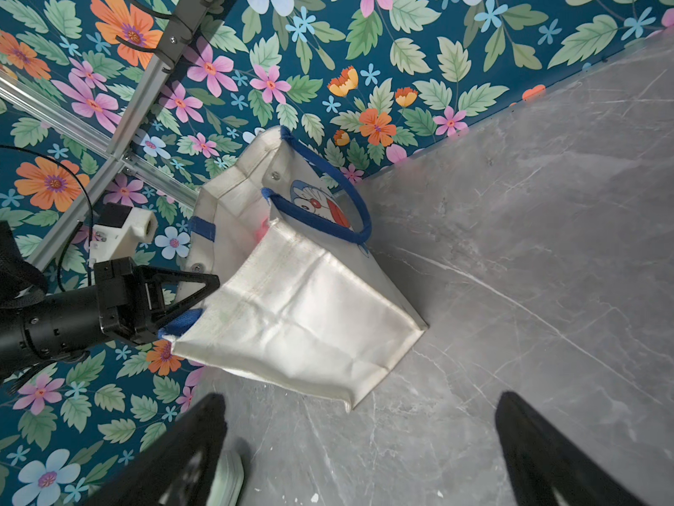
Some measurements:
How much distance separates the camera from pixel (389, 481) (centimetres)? about 31.8 cm
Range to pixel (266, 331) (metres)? about 0.282 m
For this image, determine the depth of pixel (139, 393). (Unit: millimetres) about 720 mm
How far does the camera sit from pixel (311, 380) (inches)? about 13.4 in
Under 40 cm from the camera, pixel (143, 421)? no
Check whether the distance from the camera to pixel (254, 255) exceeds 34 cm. no
